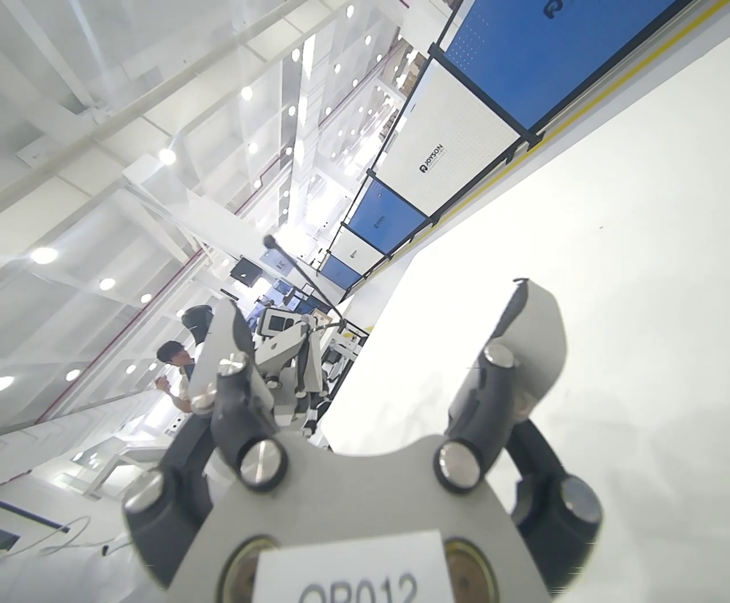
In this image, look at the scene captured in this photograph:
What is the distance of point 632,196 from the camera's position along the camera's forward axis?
0.829 feet

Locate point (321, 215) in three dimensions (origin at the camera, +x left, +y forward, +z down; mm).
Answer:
(1350, 5806, -1534)

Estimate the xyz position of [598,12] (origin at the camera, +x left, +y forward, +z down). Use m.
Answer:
(-1.246, 1.444, -1.542)

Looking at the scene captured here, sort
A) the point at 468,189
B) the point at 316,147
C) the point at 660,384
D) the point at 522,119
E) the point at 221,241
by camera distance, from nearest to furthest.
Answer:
the point at 660,384 → the point at 522,119 → the point at 468,189 → the point at 221,241 → the point at 316,147

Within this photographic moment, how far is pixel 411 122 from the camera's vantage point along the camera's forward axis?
2.46 metres

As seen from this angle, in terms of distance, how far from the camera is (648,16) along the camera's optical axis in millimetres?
1381

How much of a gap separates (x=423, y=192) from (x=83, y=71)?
139.05 inches

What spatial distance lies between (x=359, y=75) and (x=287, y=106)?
6.385 feet

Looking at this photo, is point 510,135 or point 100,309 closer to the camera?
point 510,135

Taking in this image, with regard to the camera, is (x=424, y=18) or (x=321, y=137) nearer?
(x=424, y=18)

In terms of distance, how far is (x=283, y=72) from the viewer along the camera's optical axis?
395.7 cm

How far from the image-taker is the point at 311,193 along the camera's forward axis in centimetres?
568.6

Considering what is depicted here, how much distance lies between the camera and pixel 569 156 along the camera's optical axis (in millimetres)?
395

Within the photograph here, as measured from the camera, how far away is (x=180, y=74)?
117.20 inches

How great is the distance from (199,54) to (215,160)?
1.22 metres

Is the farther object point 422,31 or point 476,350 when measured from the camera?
point 422,31

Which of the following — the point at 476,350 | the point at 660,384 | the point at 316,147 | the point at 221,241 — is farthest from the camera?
the point at 316,147

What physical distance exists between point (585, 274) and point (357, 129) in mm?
6339

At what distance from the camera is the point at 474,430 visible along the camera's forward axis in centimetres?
6.6

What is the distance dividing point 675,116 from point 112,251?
509.0 cm

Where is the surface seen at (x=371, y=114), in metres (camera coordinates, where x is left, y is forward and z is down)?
(0.208, 5.578, -3.703)

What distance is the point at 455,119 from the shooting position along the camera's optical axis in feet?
7.44

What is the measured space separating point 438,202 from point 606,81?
5.334 feet
